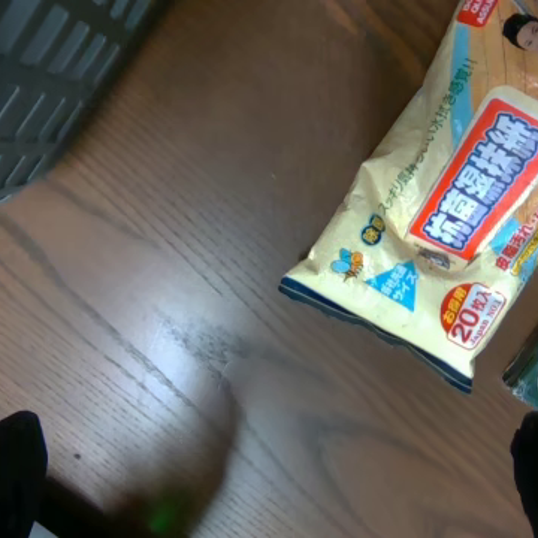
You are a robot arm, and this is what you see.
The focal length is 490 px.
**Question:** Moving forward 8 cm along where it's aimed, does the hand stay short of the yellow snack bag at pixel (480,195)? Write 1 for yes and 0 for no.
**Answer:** 1

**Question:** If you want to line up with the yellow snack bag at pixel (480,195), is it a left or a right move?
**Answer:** Right.

